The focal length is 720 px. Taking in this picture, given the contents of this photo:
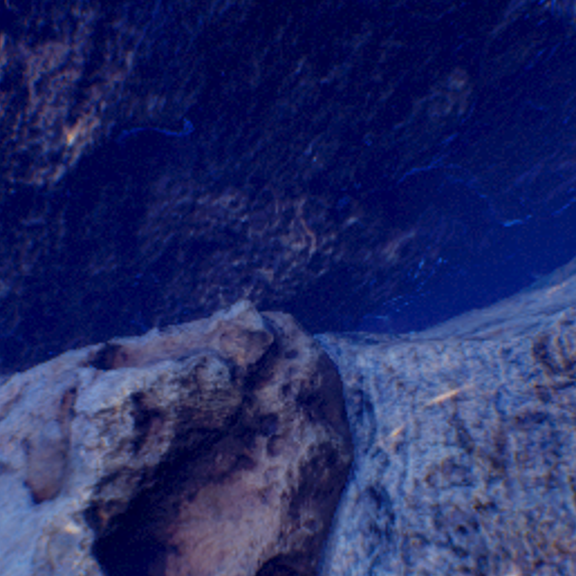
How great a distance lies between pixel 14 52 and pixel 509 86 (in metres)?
2.60

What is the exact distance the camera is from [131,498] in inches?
131

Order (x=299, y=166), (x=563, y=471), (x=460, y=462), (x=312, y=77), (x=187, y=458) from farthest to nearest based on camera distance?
(x=299, y=166) > (x=312, y=77) > (x=187, y=458) > (x=460, y=462) > (x=563, y=471)

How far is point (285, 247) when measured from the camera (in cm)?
456

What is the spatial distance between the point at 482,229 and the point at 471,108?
1408mm

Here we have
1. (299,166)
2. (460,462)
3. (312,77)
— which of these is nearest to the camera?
(460,462)

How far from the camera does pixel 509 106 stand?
436cm

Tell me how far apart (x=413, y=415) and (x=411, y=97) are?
172cm

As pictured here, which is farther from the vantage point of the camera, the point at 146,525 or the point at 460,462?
the point at 146,525

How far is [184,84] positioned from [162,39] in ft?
0.83

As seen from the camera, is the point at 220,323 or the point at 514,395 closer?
the point at 514,395

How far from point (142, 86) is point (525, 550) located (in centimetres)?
283

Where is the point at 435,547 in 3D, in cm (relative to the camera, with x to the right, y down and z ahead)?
(63, 112, 295)

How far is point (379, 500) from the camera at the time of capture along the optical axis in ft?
11.0

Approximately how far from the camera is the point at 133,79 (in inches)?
147

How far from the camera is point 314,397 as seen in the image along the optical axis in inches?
158

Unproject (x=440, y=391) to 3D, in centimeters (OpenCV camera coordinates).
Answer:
(79, 56, 373)

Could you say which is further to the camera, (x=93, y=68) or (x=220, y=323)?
(x=220, y=323)

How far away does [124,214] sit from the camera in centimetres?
418

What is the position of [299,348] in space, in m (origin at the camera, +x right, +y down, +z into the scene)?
(0.06, 0.37, 4.13)

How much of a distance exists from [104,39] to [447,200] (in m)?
2.61

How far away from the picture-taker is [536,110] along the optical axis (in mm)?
4514

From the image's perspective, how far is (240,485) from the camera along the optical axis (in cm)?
366
